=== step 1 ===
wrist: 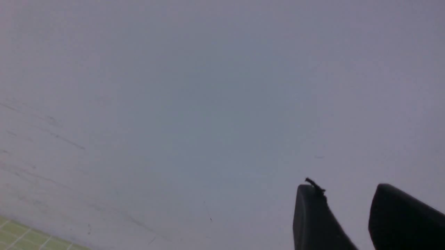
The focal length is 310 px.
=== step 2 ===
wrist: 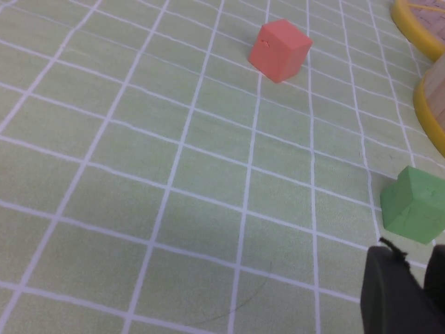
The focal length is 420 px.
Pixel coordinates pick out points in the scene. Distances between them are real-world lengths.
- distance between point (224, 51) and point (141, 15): 3 inches.
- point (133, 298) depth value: 8 inches.
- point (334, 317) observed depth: 9 inches.
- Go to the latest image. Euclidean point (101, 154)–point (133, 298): 4 inches.
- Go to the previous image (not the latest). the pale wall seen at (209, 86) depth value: 26 inches.
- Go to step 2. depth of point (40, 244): 8 inches.
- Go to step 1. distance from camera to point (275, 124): 27 inches.
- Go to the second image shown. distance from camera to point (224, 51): 15 inches.
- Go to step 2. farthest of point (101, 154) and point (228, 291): Point (101, 154).
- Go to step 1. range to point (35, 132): 26 inches.
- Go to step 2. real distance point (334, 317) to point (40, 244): 6 inches.
